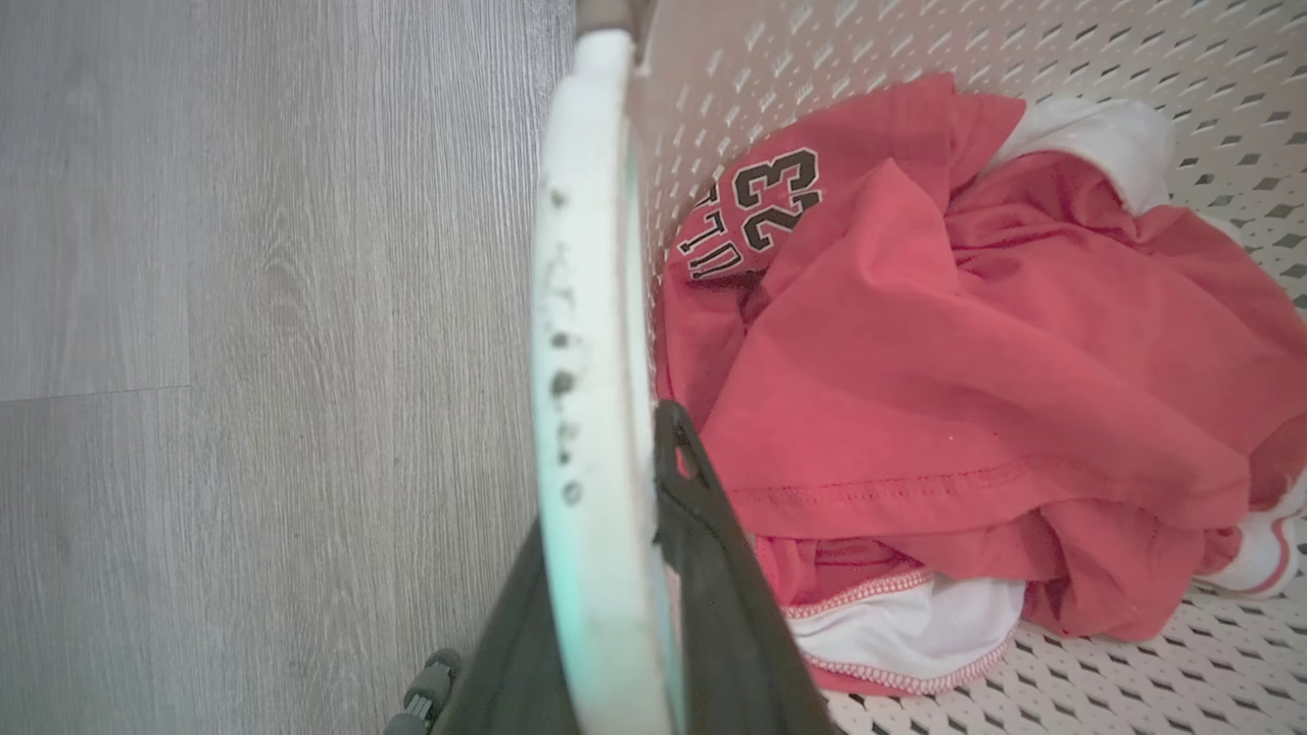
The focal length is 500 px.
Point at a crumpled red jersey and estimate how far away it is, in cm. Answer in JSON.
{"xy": [971, 336], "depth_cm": 12.5}
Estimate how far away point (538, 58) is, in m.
0.393
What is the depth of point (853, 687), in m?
0.158
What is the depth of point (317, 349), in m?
0.358
